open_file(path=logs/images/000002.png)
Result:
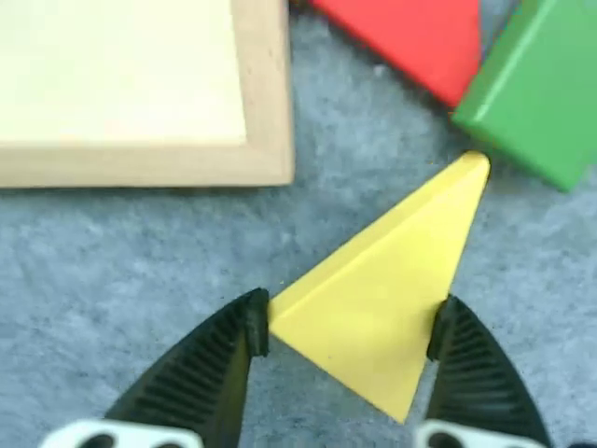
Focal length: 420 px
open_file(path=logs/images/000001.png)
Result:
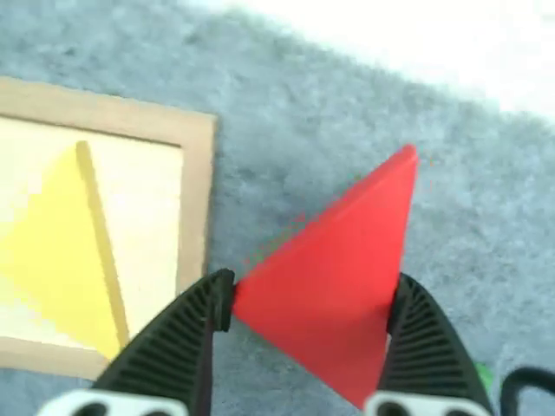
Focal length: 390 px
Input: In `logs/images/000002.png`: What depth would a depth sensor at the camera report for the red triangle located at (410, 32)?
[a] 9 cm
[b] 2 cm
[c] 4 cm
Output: [a] 9 cm
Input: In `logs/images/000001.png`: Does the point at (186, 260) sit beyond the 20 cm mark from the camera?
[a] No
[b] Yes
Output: [a] No
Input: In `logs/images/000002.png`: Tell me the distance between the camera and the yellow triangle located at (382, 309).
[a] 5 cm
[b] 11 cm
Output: [b] 11 cm
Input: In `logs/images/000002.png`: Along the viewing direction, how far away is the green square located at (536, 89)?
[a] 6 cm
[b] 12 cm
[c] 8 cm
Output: [c] 8 cm
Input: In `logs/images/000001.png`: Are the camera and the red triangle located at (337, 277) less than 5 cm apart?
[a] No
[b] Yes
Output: [a] No
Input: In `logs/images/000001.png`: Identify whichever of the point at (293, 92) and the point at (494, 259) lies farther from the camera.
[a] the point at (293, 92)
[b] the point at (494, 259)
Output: [b] the point at (494, 259)
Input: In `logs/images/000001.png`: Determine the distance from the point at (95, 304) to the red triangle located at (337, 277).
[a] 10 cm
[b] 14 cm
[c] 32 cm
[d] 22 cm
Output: [a] 10 cm
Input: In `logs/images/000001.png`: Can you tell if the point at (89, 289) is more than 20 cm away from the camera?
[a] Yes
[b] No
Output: [b] No
